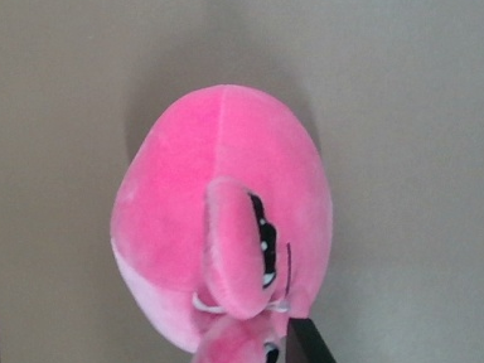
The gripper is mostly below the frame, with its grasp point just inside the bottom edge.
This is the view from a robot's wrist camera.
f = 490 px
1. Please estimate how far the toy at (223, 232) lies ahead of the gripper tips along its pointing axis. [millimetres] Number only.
42
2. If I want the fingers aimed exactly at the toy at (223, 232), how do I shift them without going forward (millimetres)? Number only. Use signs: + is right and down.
[+31, -30]
